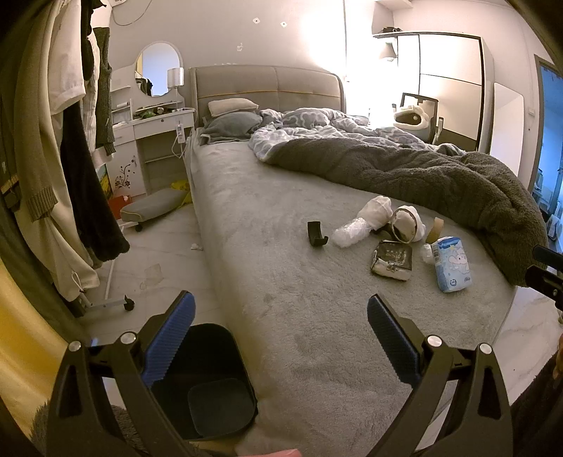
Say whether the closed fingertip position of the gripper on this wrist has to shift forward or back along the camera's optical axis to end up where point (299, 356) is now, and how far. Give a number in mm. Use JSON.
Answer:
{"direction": "forward", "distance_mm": 53}

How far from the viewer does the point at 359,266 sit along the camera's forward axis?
27.5 cm

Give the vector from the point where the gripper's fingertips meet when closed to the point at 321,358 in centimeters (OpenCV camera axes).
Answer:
(4.0, 8.5, 4.7)

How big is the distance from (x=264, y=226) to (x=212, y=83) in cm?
164.6

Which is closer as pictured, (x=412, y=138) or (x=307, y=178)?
(x=307, y=178)

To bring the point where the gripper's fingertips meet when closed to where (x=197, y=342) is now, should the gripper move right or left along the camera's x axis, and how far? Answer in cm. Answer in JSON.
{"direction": "left", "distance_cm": 16.6}

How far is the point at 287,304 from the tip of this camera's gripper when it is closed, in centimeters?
11.5

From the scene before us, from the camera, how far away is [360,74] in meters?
1.934

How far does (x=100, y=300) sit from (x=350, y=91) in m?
2.788

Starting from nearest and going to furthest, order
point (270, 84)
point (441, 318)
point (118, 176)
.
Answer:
1. point (441, 318)
2. point (118, 176)
3. point (270, 84)

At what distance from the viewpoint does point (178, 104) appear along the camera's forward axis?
4.705 feet

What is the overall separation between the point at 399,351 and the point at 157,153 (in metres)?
1.908

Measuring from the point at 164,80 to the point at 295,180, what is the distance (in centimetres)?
168.9

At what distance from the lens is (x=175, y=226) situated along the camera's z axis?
3.867 ft

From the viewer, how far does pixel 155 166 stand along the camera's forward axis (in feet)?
5.059

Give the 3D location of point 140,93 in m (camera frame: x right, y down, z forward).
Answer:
(-1.149, -1.155, 1.228)

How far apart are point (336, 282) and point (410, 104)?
235.8 centimetres

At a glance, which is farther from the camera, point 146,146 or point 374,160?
point 146,146

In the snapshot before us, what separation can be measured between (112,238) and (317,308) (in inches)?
23.83

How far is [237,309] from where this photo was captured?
0.930 ft

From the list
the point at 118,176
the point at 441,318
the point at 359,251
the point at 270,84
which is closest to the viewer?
the point at 441,318

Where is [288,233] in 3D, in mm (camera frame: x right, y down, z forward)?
(15, 1, 351)

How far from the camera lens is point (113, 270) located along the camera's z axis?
2.779 feet

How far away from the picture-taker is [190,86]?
1.349 m

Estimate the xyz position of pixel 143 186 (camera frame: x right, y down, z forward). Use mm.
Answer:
(-1075, -362, 1431)

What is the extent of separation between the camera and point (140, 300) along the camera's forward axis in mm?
719

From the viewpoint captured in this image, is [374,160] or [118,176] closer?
[374,160]
